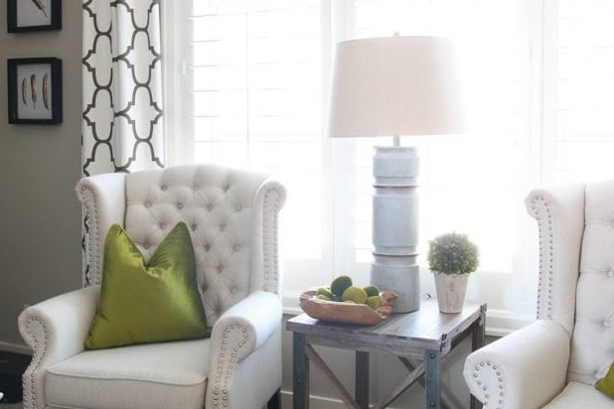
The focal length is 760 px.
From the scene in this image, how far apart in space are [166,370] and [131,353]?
8.8 inches

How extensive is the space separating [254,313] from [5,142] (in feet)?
6.67

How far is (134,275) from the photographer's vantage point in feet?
8.68

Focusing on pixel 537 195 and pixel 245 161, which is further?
pixel 245 161

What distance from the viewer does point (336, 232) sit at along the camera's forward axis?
303 cm

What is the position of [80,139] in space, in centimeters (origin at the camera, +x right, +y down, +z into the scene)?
(-108, -31, 359)

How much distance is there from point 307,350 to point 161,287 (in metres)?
0.57

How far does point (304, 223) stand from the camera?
305 centimetres

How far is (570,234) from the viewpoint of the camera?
2.37 m

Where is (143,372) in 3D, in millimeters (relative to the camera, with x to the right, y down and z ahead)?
(-507, 522, 2355)

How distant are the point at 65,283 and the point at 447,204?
195 centimetres

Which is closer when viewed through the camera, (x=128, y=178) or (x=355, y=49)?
(x=355, y=49)

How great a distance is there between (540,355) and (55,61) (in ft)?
8.47

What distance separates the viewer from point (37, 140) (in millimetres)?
3705

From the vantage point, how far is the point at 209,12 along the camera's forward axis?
3211 millimetres

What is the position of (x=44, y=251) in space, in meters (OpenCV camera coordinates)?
(-1.30, 0.23, 3.74)

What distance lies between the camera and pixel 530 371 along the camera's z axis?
2.03m

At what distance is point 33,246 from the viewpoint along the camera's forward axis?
3.77m

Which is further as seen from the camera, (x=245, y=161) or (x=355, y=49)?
(x=245, y=161)

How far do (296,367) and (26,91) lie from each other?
6.95 feet

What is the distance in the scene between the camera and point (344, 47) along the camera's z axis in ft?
7.78
